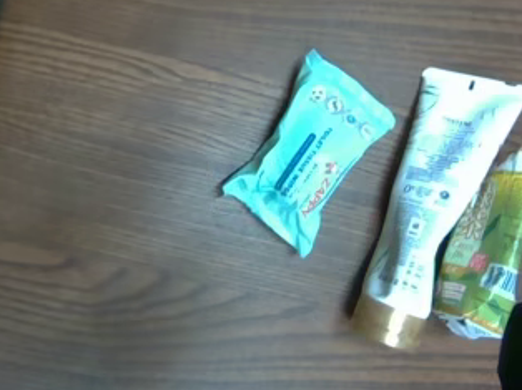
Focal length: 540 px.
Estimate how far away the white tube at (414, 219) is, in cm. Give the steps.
True span ≈ 21.1 cm
Endpoints: (362, 332), (480, 77)
Apparent span = √((480 − 362)² + (332 − 77)²) = 281 px
Depth = focal length × true span ÷ apparent span = 540 × 21.1 ÷ 281 = 40.5 cm
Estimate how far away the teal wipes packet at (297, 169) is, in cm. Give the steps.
True span ≈ 12.5 cm
Endpoints: (263, 221), (356, 81)
Apparent span = √((356 − 263)² + (221 − 81)²) = 168 px
Depth = focal length × true span ÷ apparent span = 540 × 12.5 ÷ 168 = 40.2 cm
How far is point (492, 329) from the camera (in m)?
0.358
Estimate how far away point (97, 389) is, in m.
0.388
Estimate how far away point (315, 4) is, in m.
0.437
